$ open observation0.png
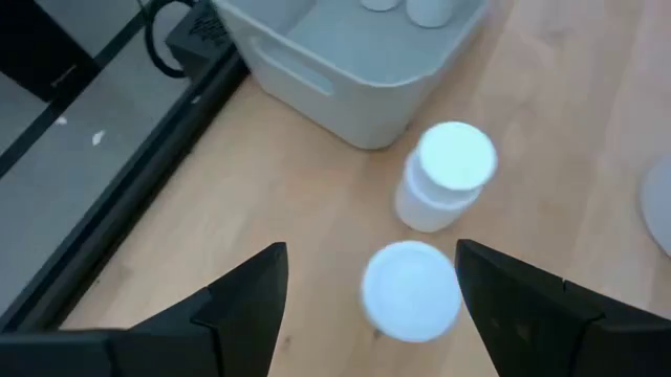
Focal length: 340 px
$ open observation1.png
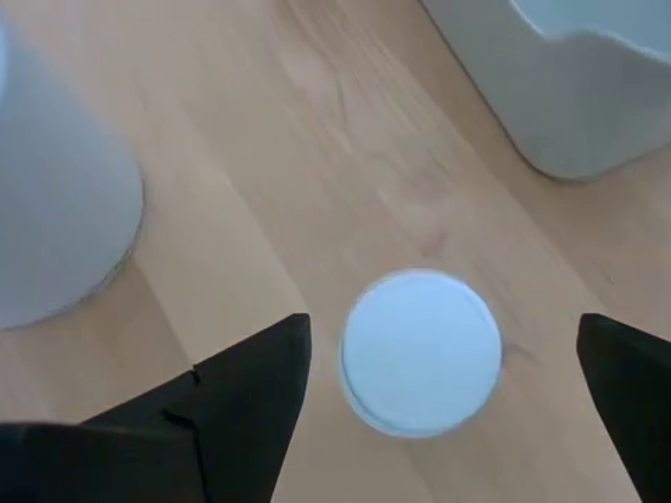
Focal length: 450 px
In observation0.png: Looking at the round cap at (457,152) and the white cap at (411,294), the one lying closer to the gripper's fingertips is the white cap.
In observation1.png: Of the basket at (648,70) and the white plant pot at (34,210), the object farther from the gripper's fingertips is the white plant pot.
